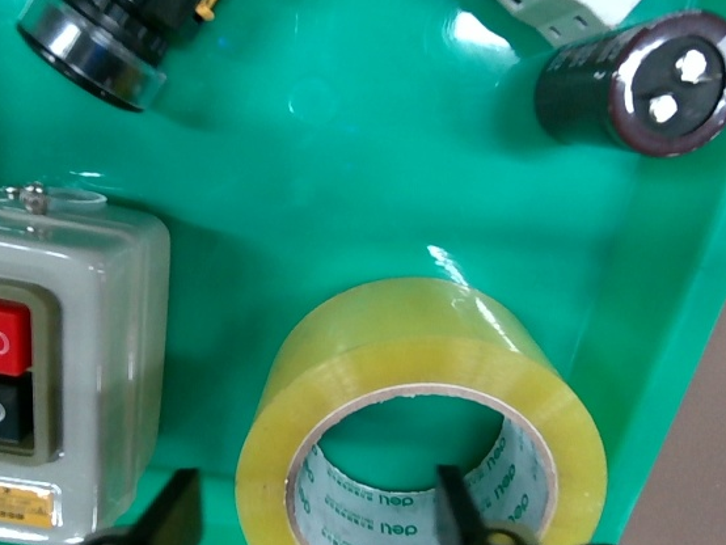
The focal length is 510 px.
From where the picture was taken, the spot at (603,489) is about 15 centimetres away.
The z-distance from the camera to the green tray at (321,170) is 16 centimetres.
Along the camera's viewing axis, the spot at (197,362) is 18 centimetres out.
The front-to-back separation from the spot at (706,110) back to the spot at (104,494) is 2 centimetres.
